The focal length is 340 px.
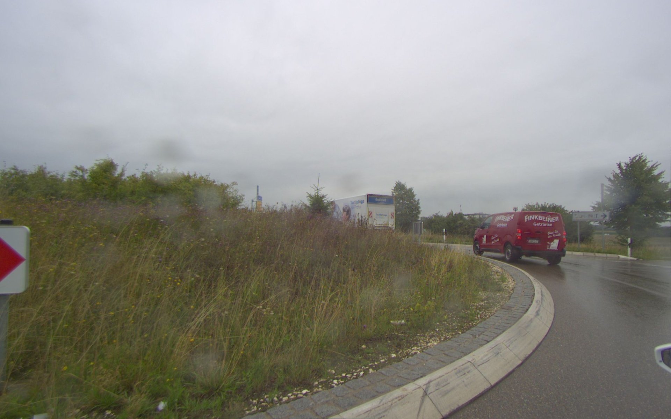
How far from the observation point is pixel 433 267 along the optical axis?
8388 mm

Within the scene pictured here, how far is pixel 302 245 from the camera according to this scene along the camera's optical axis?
7.82 meters

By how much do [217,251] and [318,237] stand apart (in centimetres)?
264

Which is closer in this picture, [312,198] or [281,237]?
[281,237]

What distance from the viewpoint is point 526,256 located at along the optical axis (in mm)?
12281

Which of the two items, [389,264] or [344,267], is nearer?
[344,267]

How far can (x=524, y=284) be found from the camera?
7.13 meters

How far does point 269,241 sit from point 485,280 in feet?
14.7

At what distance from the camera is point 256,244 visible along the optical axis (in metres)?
6.36

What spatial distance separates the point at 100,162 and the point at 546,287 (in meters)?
12.5

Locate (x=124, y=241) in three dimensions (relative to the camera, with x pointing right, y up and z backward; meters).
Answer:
(-3.49, -0.46, -5.62)

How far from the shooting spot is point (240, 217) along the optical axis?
791 centimetres

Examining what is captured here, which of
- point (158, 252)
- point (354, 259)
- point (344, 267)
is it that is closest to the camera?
point (158, 252)

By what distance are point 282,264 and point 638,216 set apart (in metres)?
26.8

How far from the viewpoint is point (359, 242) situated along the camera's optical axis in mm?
9114

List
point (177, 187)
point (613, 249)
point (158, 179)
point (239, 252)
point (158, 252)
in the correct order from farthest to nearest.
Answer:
point (613, 249), point (177, 187), point (158, 179), point (239, 252), point (158, 252)

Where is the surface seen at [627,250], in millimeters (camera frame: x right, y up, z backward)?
(16291, -2104, -19382)

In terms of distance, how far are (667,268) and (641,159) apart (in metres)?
17.1

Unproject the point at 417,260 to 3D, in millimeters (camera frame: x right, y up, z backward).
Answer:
(2235, -1319, -9746)

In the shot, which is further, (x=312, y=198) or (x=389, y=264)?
(x=312, y=198)

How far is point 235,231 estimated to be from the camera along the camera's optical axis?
23.7 feet

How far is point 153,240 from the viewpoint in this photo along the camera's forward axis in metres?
6.15

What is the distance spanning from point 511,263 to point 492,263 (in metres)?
0.50
